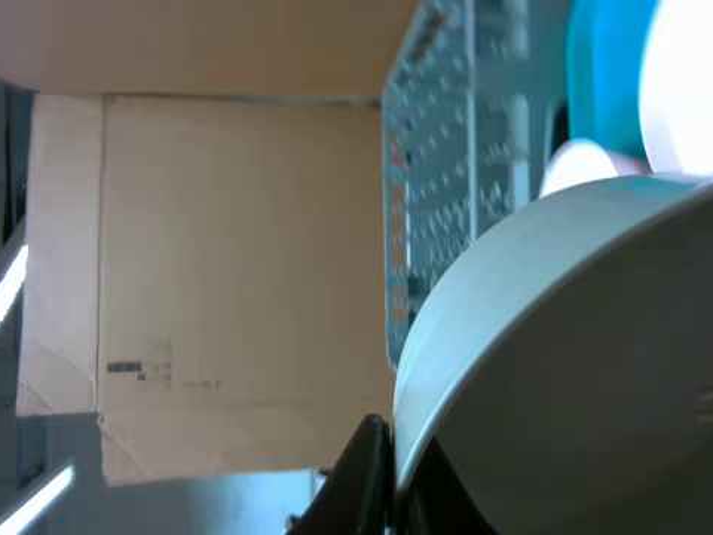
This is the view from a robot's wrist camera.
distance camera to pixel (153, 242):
40.4 inches
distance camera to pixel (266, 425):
41.2 inches
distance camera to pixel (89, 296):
39.8 inches
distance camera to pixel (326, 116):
42.6 inches
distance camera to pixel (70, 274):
39.6 inches
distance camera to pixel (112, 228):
40.1 inches
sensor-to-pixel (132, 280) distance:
40.2 inches
